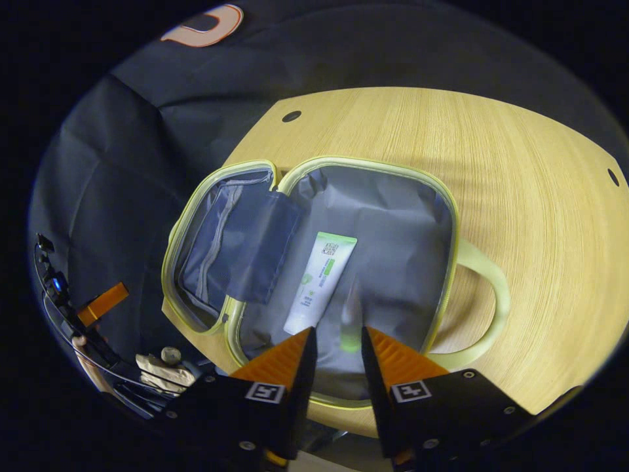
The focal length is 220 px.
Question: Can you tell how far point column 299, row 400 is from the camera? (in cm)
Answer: Somewhere near 6.1 cm.

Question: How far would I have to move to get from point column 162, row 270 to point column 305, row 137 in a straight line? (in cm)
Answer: My estimate is 41.7 cm.

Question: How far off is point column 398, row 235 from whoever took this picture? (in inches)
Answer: Maybe 9.4 in.

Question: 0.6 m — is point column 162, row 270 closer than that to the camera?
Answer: Yes.

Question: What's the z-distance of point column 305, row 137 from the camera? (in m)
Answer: It's 0.417 m away.

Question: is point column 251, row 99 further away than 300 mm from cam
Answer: Yes.

